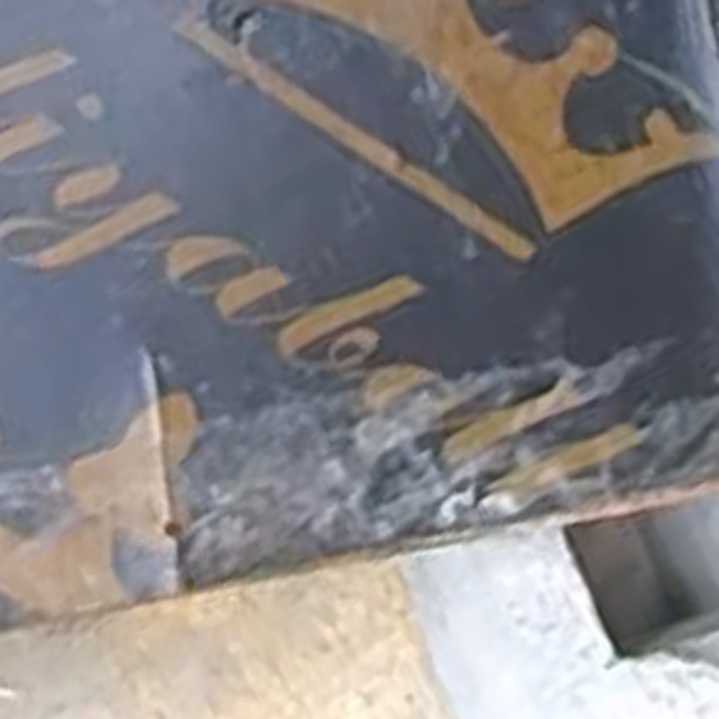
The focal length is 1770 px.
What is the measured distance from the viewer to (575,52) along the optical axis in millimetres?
484

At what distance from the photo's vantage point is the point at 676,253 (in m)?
0.49

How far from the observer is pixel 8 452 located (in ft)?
1.54

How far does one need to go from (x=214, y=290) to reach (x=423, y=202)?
0.201ft

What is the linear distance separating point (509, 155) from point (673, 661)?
166mm

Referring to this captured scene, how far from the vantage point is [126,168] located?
18.50 inches

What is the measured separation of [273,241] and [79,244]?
0.170ft

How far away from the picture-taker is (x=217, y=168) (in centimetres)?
47.3

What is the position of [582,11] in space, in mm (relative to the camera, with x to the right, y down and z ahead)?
(61, -95, 483)

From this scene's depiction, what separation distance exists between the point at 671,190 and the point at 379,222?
0.268ft

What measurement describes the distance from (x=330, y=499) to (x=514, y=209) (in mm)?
93

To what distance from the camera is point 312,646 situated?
2.363 ft

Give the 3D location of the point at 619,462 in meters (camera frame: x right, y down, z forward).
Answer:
(0.071, 0.028, 0.497)

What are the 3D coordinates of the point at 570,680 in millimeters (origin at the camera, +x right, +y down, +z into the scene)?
(62, 94, 540)

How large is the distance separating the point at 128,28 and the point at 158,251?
60mm

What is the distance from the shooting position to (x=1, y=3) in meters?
0.46

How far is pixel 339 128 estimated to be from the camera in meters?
0.48

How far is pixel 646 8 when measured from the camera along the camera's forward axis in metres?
0.48
